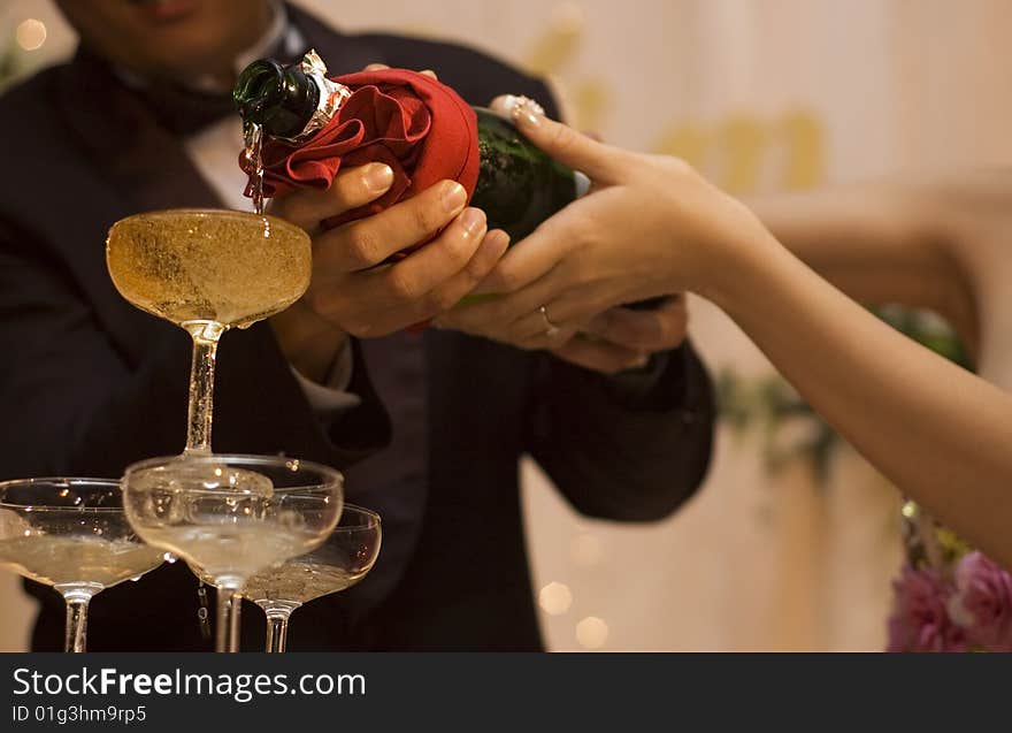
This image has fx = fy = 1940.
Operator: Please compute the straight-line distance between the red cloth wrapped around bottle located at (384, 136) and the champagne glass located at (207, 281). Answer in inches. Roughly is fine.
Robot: 5 inches
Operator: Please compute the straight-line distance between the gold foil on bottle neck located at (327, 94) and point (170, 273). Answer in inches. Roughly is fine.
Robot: 4 inches
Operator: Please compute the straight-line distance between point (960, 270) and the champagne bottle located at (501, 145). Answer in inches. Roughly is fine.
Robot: 14 inches
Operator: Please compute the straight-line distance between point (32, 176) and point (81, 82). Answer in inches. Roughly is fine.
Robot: 3 inches
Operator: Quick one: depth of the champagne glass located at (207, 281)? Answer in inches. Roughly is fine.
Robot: 33 inches
